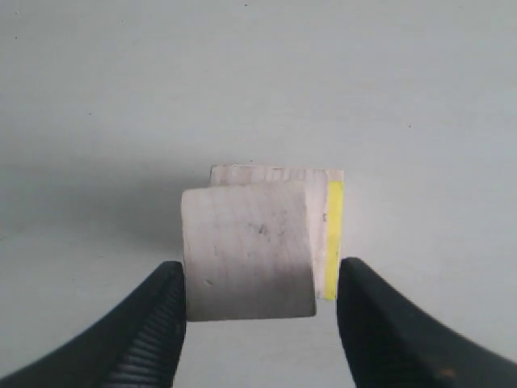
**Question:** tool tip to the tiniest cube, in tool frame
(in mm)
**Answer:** Left: 5 millimeters, up: 12 millimeters and forward: 3 millimeters.

